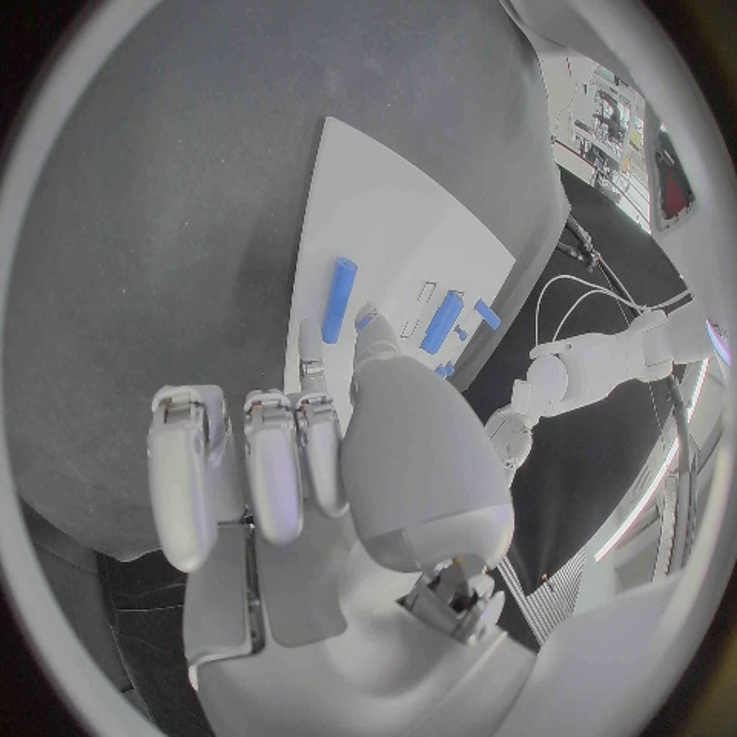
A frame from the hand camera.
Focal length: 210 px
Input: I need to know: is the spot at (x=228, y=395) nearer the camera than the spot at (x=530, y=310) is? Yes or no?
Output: Yes.
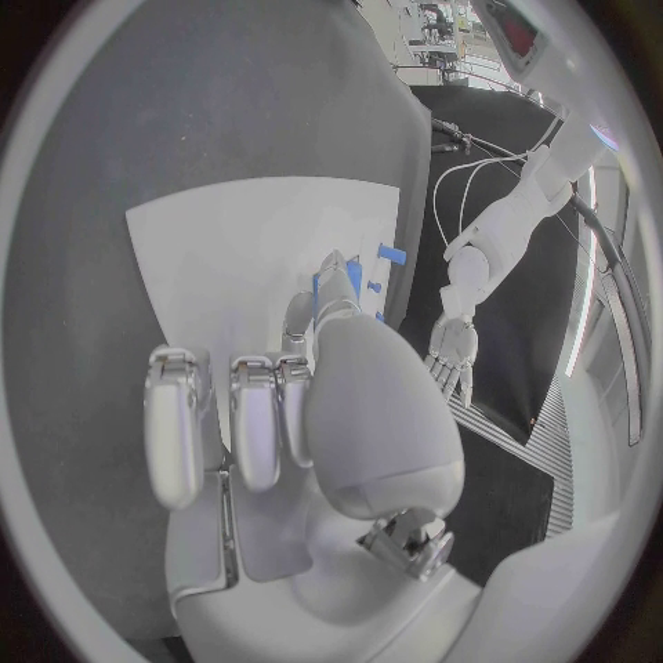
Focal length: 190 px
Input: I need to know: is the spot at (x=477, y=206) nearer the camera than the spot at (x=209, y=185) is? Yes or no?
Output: No.
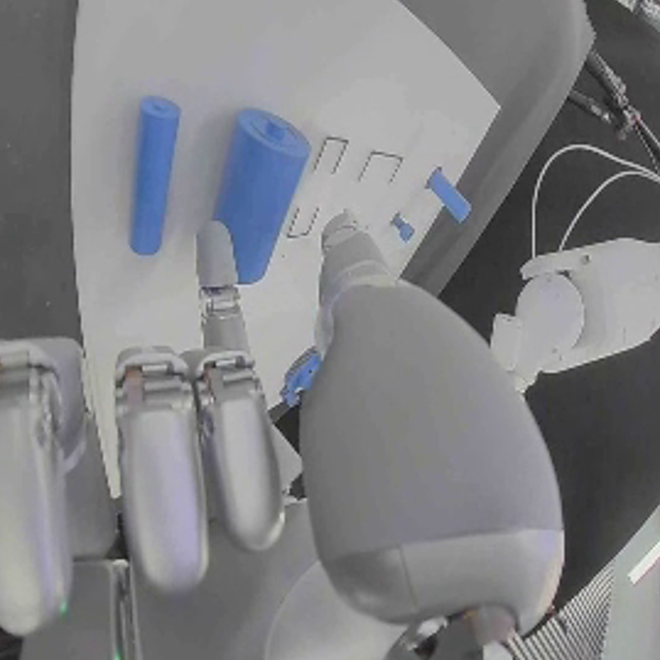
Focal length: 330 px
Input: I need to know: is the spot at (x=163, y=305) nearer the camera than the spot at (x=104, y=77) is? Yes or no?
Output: No.
